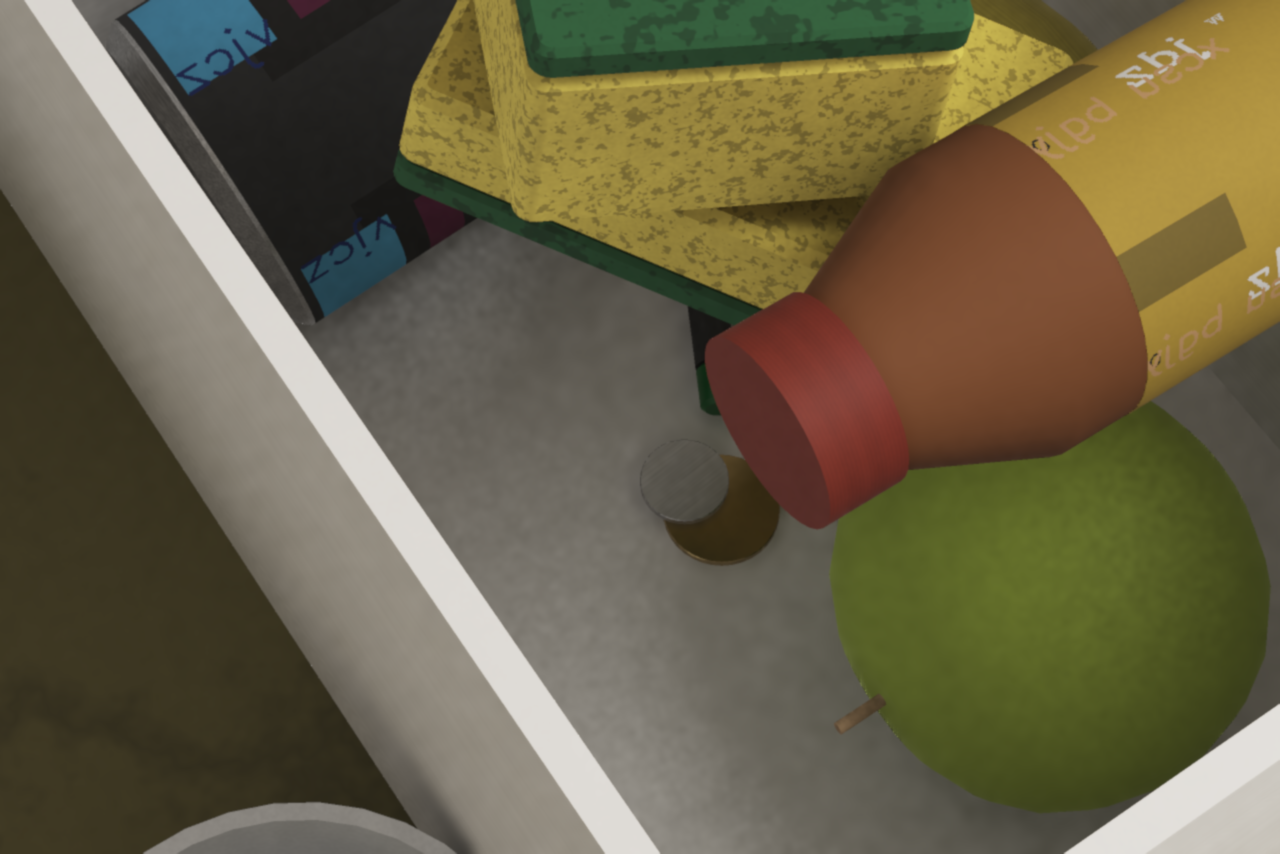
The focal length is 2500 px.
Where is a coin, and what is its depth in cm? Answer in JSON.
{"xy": [684, 481], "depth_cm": 52.4}
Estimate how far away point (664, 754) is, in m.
0.504
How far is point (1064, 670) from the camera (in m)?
0.434
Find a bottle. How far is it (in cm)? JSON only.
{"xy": [1028, 271], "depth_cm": 32.7}
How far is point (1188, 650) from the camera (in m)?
0.438
